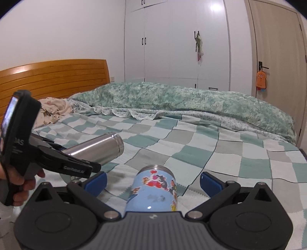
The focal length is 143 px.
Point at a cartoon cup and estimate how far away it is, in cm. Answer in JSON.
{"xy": [155, 189], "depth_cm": 19.7}
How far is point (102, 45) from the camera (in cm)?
174.9
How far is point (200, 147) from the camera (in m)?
0.459
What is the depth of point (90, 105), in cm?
110.2
